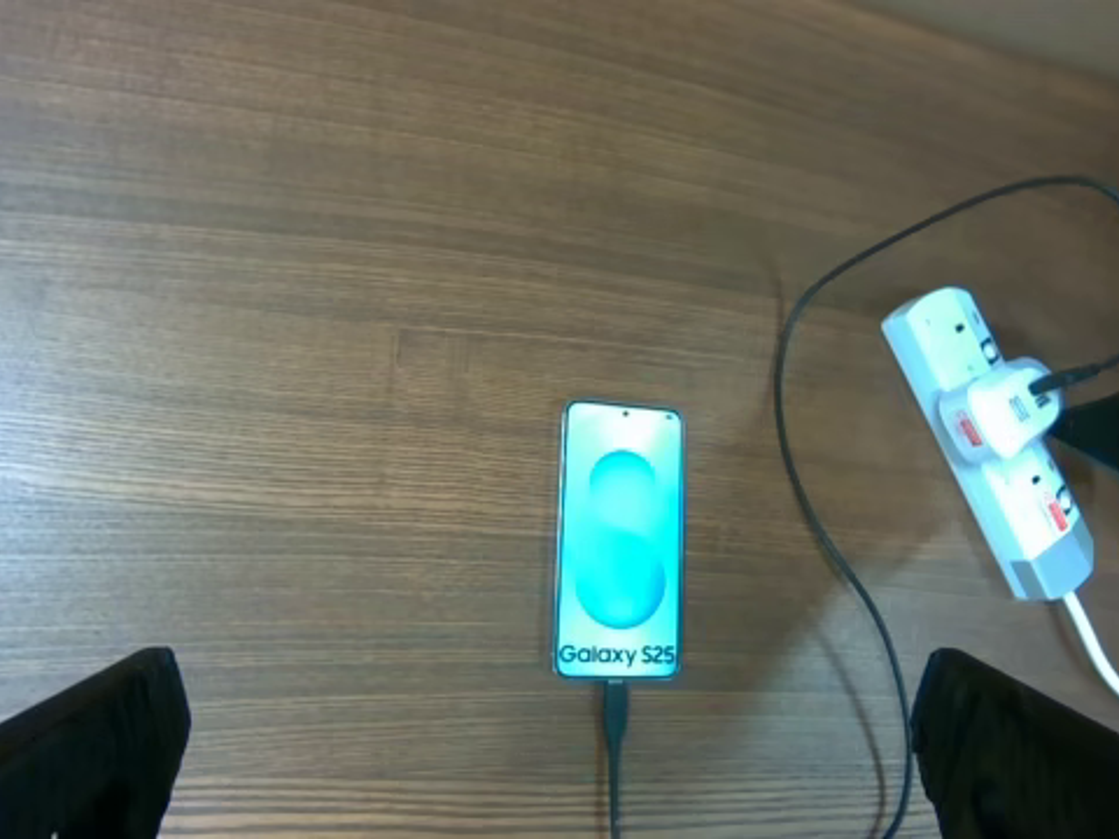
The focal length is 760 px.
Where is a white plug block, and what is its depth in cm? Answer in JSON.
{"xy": [942, 346], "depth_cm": 47.4}
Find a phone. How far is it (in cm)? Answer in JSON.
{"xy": [621, 490], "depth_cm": 41.3}
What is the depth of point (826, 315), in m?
0.483
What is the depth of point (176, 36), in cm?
39.3
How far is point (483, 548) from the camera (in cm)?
39.3
